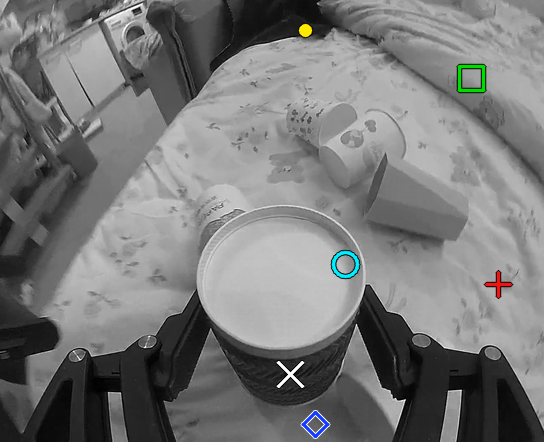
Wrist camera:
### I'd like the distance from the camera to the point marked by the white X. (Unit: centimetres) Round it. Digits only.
9

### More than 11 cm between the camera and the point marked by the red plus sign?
Yes.

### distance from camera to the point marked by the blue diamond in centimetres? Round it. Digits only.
15

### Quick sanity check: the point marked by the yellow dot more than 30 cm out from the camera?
Yes.

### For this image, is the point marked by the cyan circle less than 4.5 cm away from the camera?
No.

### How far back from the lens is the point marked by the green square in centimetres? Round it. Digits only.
30

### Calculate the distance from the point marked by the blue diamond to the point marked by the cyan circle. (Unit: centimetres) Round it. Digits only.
15

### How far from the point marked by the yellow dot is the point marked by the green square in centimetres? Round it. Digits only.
56

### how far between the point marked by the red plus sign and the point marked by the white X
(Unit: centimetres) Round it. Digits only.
24

